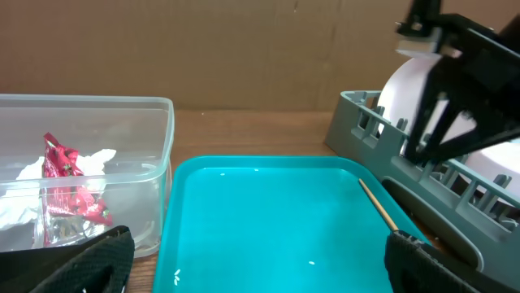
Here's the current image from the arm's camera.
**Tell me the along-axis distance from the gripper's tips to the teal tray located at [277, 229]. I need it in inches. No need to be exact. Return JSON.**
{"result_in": 7}

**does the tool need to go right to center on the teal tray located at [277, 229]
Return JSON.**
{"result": true}

